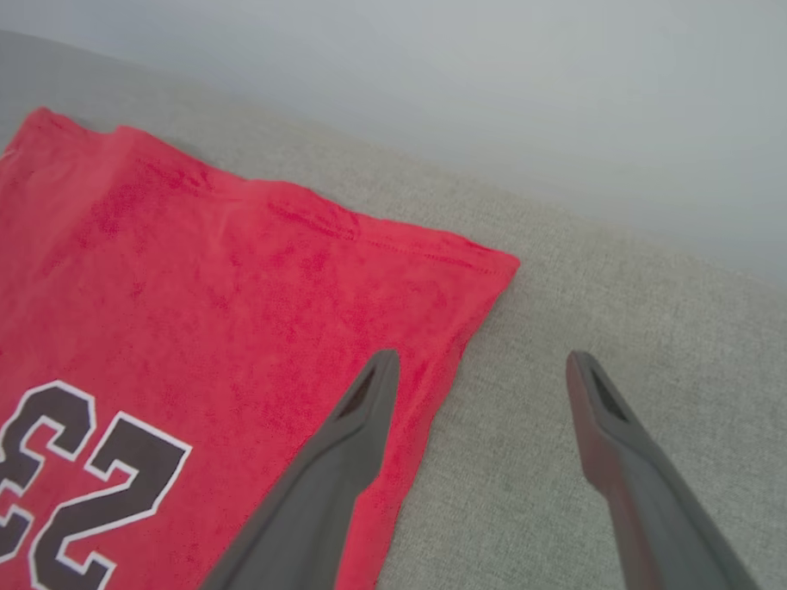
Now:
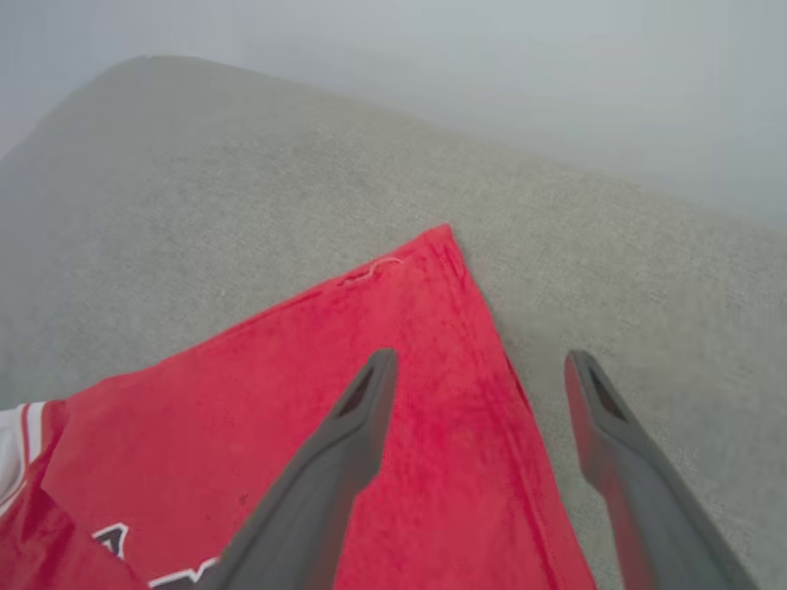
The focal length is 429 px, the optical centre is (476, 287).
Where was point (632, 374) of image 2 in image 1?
[454, 430]
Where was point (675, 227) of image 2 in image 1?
[525, 244]
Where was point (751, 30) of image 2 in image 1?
[615, 14]
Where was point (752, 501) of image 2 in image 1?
[576, 577]
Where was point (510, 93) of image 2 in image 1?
[371, 73]
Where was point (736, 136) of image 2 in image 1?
[611, 130]
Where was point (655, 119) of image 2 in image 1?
[528, 109]
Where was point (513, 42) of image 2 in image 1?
[363, 14]
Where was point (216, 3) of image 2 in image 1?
out of view
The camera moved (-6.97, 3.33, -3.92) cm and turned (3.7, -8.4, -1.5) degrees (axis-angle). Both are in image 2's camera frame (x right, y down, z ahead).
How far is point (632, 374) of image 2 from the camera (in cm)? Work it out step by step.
Same point in image 1: (454, 430)
Lens distortion: small
Without the rotation = (454, 430) rotated by (-3.7, 8.4, 1.5) degrees = (513, 462)
Shift in x = 513 − 632 = -119 px
Pixels from centre = 513 − 476 = 37 px
Depth = (focal length × move right − pixels from centre × move ahead) ÷ shift = (429 × (-6.97) − 37 × (-3.92)) ÷ (-119) = (-2990.13 − (-145.04)) ÷ (-119) = -2845.09 ÷ (-119) = 23.9 cm
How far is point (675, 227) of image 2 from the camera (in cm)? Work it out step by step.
Same point in image 1: (525, 244)
Lens distortion: small
Without the rotation = (525, 244) rotated by (-3.7, 8.4, 1.5) degrees = (591, 273)
Shift in x = 591 − 675 = -84 px
Pixels from centre = 591 − 476 = 115 px
Depth = (focal length × move right − pixels from centre × move ahead) ÷ shift = (429 × (-6.97) − 115 × (-3.92)) ÷ (-84) = (-2990.13 − (-450.8)) ÷ (-84) = -2539.33 ÷ (-84) = 30.2 cm
